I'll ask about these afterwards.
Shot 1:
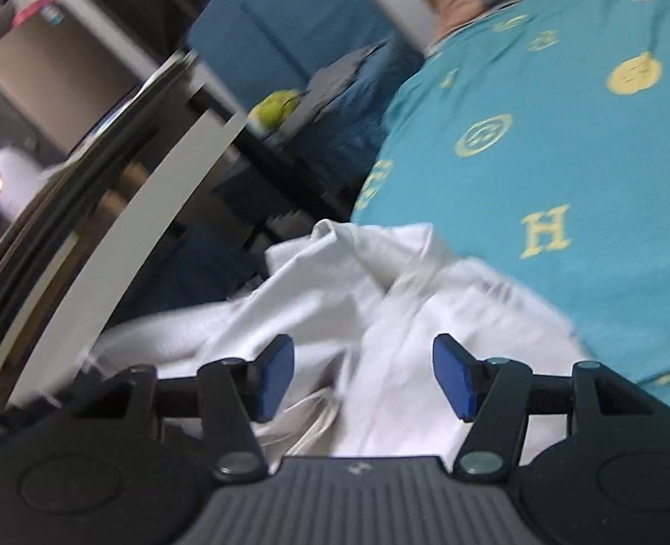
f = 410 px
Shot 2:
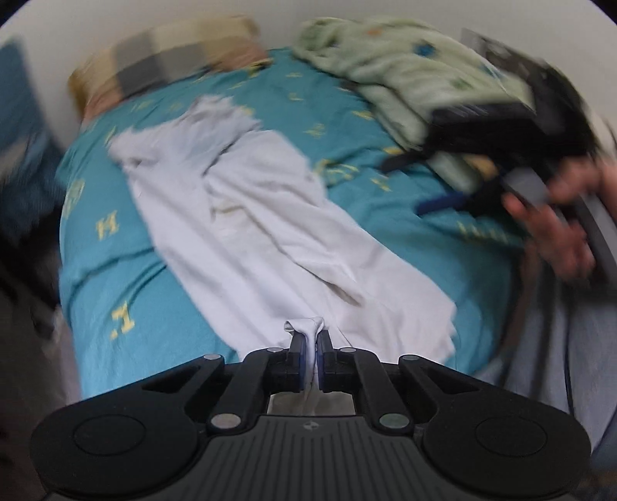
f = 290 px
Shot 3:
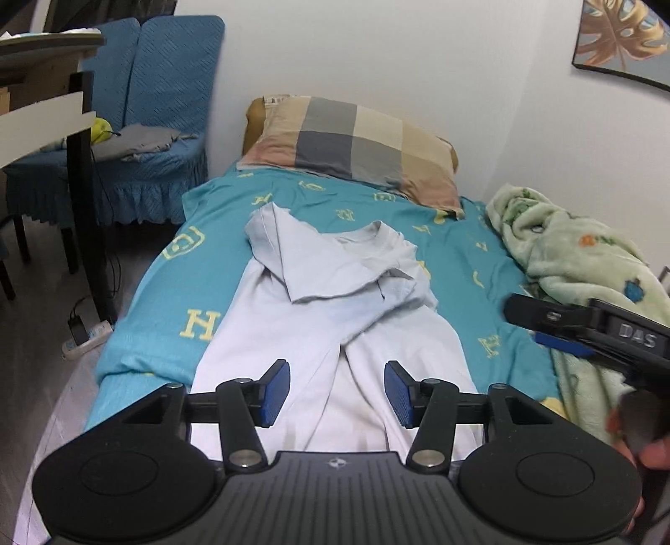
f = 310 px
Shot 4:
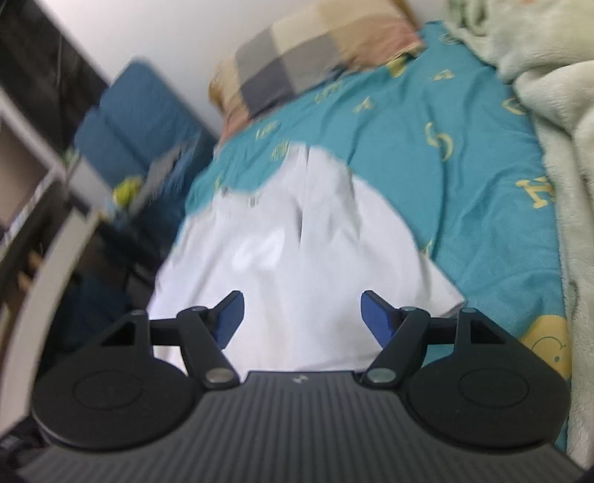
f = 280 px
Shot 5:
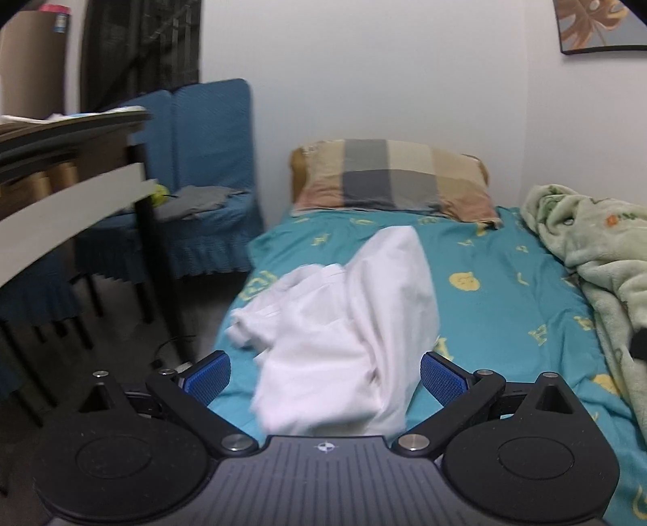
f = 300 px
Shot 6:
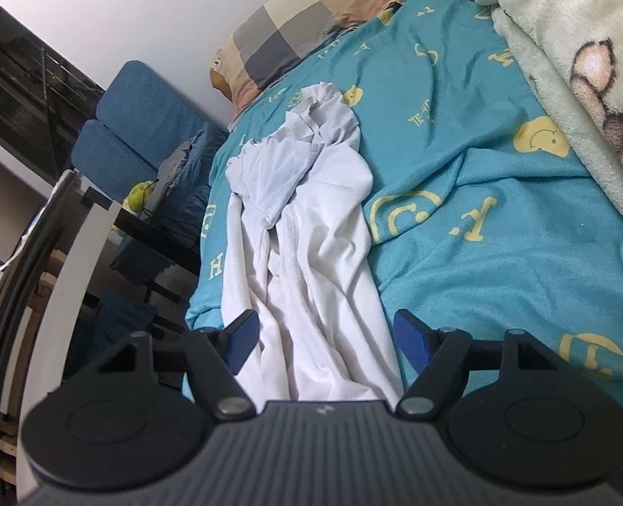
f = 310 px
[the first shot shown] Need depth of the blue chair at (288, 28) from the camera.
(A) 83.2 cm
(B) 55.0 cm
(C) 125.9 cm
C

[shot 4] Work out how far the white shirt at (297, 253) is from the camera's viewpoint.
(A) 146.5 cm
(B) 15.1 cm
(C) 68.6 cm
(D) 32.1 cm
D

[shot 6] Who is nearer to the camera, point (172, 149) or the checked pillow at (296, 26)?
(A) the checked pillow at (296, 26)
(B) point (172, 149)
A

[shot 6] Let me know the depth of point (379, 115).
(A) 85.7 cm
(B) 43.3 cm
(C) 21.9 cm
B

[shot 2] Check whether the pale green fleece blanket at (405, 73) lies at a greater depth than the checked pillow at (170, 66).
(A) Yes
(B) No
B

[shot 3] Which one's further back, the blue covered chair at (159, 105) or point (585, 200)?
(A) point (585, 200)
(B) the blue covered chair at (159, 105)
B

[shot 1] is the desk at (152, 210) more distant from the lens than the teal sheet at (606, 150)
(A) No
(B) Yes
B

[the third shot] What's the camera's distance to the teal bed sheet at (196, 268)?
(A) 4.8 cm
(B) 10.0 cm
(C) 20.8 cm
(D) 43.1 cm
D

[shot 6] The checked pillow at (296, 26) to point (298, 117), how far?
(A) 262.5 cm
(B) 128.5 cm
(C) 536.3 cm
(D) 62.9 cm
D

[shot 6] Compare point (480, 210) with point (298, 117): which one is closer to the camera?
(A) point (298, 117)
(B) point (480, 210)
B

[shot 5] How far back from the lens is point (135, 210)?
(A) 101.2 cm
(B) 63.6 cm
B

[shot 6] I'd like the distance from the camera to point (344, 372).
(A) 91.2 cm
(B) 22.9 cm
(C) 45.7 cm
B

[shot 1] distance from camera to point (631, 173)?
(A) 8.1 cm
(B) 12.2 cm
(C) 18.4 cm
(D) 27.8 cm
D

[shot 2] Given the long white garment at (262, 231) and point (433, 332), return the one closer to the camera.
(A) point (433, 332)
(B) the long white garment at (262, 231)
A

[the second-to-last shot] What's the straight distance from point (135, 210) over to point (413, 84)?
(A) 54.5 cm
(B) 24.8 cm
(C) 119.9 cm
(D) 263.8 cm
C

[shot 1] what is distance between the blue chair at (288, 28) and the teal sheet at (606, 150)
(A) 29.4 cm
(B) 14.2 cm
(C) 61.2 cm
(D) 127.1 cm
D

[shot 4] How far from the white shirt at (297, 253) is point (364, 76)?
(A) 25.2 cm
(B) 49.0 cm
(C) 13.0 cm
B

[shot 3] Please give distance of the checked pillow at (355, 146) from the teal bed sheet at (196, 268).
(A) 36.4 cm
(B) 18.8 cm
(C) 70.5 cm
C

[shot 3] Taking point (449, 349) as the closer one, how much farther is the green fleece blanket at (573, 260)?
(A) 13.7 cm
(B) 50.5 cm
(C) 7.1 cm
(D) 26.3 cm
A

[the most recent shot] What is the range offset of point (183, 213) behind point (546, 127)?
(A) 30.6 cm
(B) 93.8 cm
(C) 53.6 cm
B

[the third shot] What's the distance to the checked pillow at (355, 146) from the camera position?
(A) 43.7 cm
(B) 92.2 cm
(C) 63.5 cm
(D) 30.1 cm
B

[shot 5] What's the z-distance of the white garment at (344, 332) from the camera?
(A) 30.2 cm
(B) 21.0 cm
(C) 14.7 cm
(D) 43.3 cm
A

